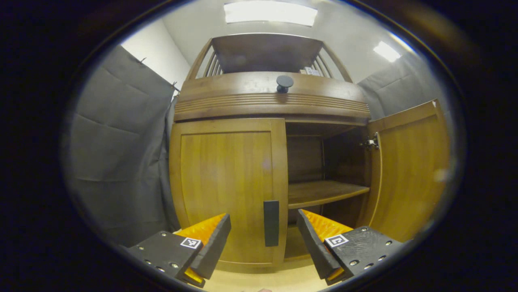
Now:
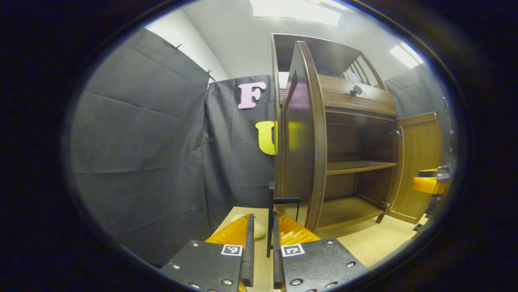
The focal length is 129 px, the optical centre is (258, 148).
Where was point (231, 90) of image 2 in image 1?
hidden
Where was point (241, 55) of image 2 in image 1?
hidden
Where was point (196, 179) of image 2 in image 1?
[154, 193]
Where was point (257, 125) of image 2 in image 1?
hidden
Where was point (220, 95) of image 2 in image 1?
hidden
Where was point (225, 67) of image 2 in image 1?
hidden
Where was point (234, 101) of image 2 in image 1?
hidden
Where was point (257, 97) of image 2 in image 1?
hidden
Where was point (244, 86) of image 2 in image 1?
hidden
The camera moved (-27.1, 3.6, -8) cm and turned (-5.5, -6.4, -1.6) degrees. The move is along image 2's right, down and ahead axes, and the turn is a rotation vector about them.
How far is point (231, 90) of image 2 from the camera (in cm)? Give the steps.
Match in image 1: hidden, so can't triangulate
Depth ≈ 126.8 cm
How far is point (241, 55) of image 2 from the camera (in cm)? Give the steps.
Match in image 1: hidden, so can't triangulate
Depth ≈ 194.0 cm
